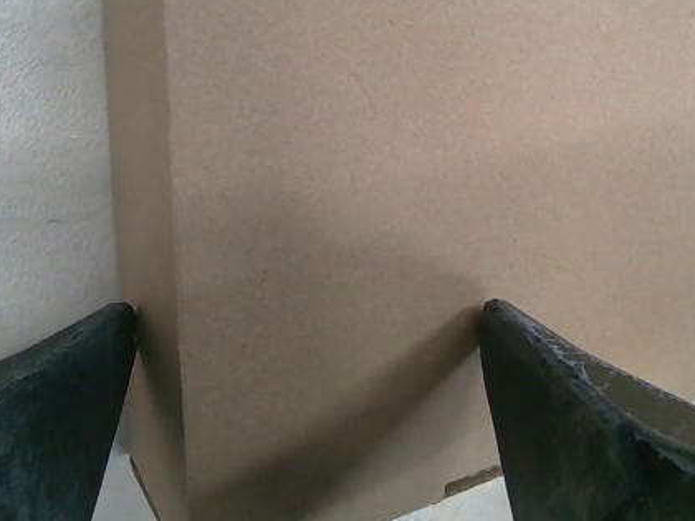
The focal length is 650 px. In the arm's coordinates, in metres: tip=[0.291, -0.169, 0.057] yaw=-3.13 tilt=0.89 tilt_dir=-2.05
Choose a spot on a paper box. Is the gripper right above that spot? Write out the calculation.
Paper box: at (431, 48)
Going straight down, the gripper lands at: (307, 318)
Gap right in the picture ≈ 0.019 m
Gap up in the picture ≈ 0.060 m
Picture right, in the arm's axes = (cos(yaw), sin(yaw)) = (cos(-3.13), sin(-3.13)) = (-1.000, -0.012)
Picture up, in the arm's axes = (-sin(yaw), cos(yaw)) = (0.012, -1.000)
Move = gap right × picture right + gap up × picture up = 0.019 × (-1.000, -0.012) + 0.060 × (0.012, -1.000) = (-0.018, -0.060) m
Goal = tip + move = (0.291, -0.169) + (-0.018, -0.060) = (0.273, -0.229) m
Distance to move = √((-0.018)² + (-0.060)²) = 0.063 m
Lined up (within 0.02 m)? 0.063 ≥ 0.02, so no
